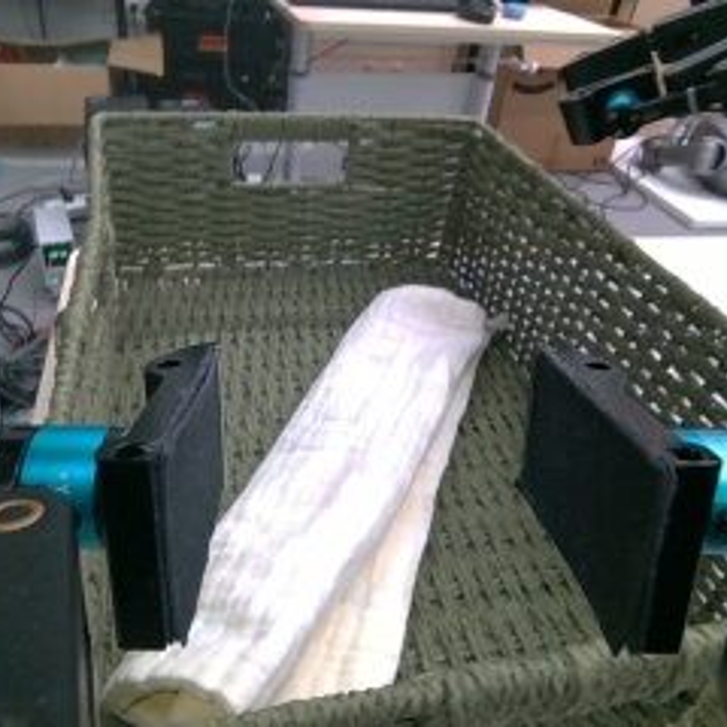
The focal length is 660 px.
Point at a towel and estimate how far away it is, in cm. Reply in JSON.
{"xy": [295, 637], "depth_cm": 22.7}
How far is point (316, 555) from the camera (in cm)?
25.2
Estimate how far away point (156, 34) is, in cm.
266.0
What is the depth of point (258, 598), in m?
0.235
